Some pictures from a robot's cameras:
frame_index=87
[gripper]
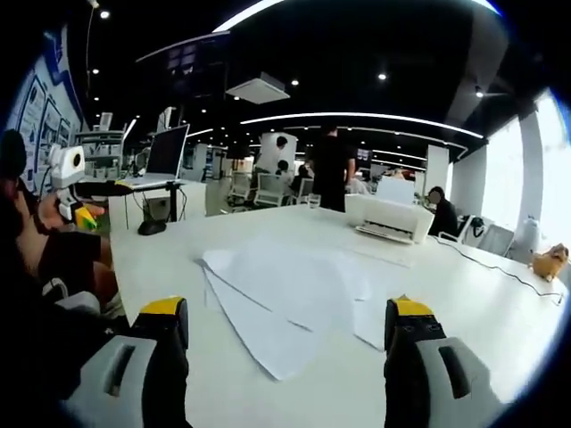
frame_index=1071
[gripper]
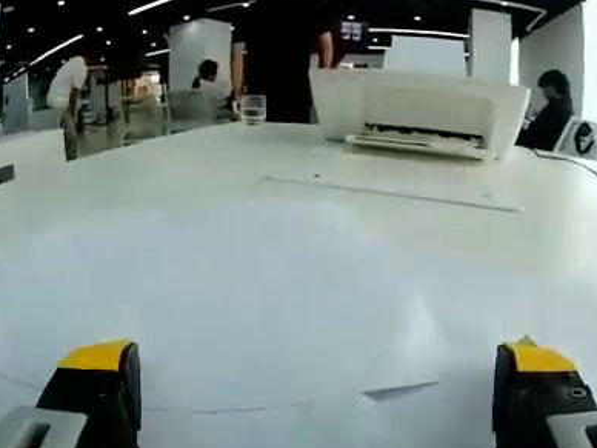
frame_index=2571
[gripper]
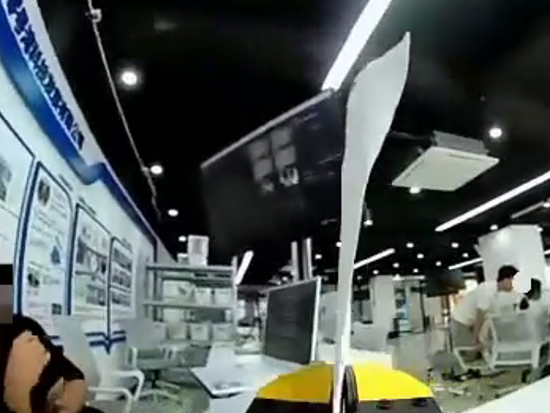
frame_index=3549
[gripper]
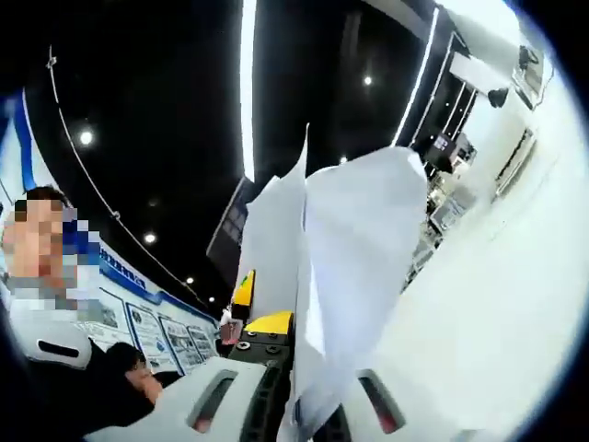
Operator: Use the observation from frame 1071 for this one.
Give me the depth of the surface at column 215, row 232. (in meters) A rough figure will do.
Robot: 0.23 m
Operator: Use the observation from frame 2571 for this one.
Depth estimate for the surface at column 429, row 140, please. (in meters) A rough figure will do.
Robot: 2.88 m
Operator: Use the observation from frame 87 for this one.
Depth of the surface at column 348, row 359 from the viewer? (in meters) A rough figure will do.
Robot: 0.17 m
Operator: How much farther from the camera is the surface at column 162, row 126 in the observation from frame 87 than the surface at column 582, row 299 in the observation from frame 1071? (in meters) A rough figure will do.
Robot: 2.49 m
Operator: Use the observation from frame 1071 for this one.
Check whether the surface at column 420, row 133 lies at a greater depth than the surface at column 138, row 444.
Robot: yes
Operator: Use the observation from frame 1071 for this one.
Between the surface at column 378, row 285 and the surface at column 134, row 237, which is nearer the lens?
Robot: the surface at column 378, row 285
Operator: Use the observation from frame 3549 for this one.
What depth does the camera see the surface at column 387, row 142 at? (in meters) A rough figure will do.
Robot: 3.67 m
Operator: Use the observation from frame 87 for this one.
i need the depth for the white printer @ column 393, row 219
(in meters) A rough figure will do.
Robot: 0.74 m
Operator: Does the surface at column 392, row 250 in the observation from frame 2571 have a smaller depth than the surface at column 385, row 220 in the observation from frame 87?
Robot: no
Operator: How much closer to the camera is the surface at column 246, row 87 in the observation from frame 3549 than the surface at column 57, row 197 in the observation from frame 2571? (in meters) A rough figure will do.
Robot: 0.77 m
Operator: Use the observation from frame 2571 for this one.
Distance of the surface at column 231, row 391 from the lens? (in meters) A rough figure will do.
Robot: 0.61 m
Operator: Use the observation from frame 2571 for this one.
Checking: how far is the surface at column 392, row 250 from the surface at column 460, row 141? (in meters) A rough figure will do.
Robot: 2.52 m
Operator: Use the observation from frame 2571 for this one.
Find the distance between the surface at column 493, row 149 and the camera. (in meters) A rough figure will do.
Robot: 3.15 m
